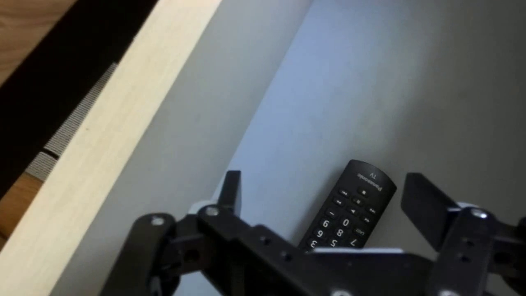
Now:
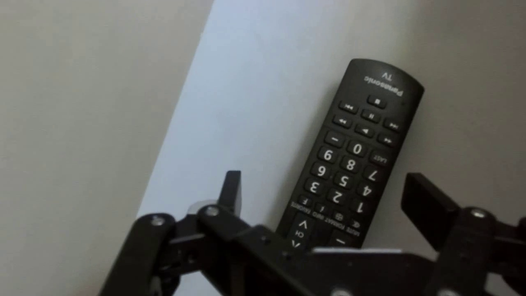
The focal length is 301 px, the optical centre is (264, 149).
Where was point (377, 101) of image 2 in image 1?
[363, 192]
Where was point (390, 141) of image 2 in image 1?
[368, 221]
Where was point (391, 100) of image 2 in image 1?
[373, 192]
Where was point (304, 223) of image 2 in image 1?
hidden
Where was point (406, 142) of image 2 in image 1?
[382, 218]
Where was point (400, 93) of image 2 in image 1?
[380, 188]
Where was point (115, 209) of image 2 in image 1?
hidden
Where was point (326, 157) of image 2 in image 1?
[324, 224]
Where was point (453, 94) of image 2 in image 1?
hidden
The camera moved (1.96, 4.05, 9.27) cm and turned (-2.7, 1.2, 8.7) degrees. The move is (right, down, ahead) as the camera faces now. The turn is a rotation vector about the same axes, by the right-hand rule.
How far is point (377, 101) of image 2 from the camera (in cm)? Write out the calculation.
In image 1: (363, 192)
Lens distortion: small
Corrected for the turn = (363, 192) rotated by (2.7, -1.2, -8.7) degrees = (360, 163)
Parallax in y = 163 - 101 = 62 px
Pixels from centre = 163 - 149 = 14 px
Depth = (focal length * move down - pixels from centre * move ahead) / parallax = (301 * 4.05 - 14 * 9.27) / 62 = (1219.05 - 129.78) / 62 = 1089.27 / 62 = 17.6 cm
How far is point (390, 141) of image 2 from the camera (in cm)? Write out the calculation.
In image 1: (368, 221)
Lens distortion: small
Corrected for the turn = (368, 221) rotated by (2.7, -1.2, -8.7) degrees = (369, 190)
Parallax in y = 190 - 141 = 49 px
Pixels from centre = 190 - 149 = 41 px
Depth = (focal length * move down - pixels from centre * move ahead) / parallax = (301 * 4.05 - 41 * 9.27) / 49 = (1219.05 - 380.07) / 49 = 838.98 / 49 = 17.1 cm
